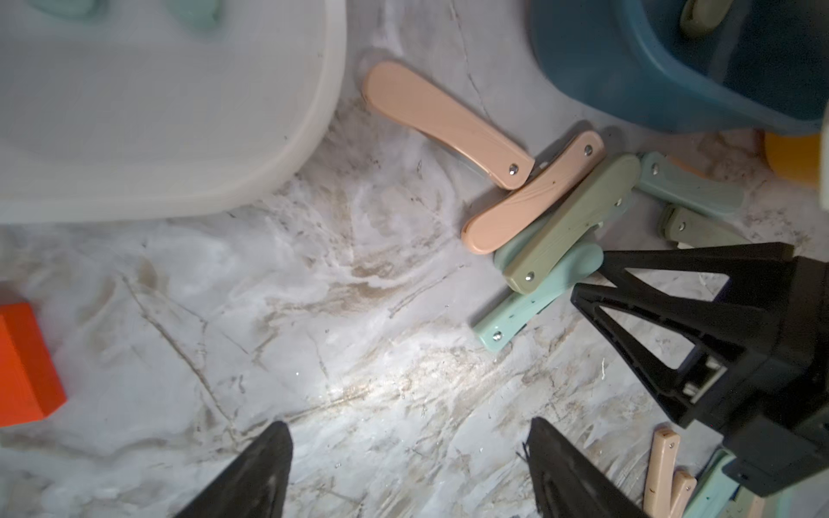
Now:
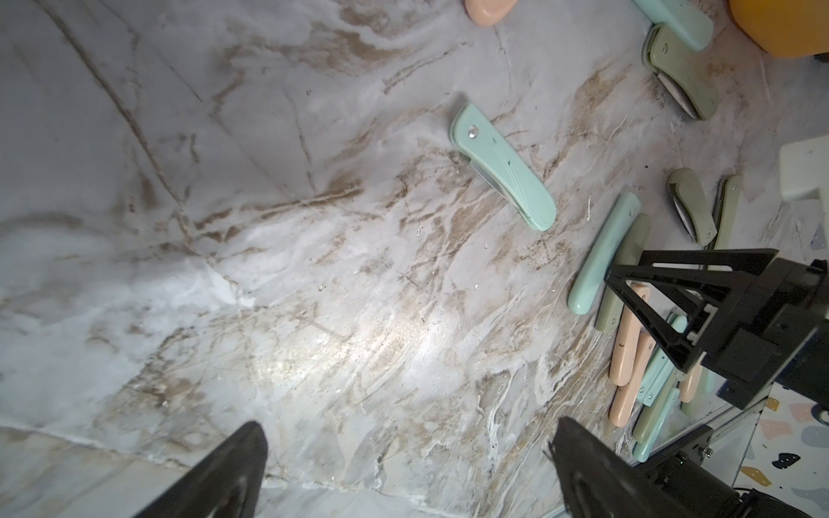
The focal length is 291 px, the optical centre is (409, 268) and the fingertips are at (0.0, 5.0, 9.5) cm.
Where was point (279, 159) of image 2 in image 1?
[303, 380]
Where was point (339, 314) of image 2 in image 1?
[352, 483]
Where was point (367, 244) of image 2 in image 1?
[376, 429]
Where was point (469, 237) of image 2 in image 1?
[472, 411]
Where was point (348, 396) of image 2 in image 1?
out of view
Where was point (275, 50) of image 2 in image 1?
[301, 308]
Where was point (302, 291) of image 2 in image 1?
[322, 469]
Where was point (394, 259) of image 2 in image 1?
[400, 437]
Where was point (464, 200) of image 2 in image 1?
[466, 382]
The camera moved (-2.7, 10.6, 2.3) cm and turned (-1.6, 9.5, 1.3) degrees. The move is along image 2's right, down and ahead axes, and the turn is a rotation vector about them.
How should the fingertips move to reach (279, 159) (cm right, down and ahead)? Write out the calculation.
Match in image 1: (303, 380)
Lens distortion: small
Without the rotation = (303, 380) rotated by (1.6, -9.5, -1.3) degrees = (249, 382)
Parallax in y = 382 - 159 = 223 px
Pixels from centre = 382 - 268 = 114 px
Depth = (focal length × move down - pixels from centre × move ahead) / parallax = (291 × 10.6 - 114 × 2.3) / 223 = (3084.6 - 262.2) / 223 = 2822.4 / 223 = 12.7 cm
Right of the camera ≈ -5.6 cm
Down from the camera ≈ -4.4 cm
From the fingertips = (right, down, depth) - fingertips = (-5.6, -4.4, 12.7) - (0.0, 5.0, 9.5) = (-5.6, -9.4, 3.2) cm
Would the fingertips close on that exact spot? no
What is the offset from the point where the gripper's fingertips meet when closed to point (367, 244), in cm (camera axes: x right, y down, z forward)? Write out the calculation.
Match in image 1: (376, 429)
Lens distortion: small, but non-square pixels can throw off triangulation
Depth ≈ 16.3 cm
Right of the camera ≈ -2.3 cm
Down from the camera ≈ -1.2 cm
From the fingertips = (right, down, depth) - fingertips = (-2.3, -1.2, 16.3) - (0.0, 5.0, 9.5) = (-2.3, -6.2, 6.8) cm
Would the fingertips close on that exact spot? no
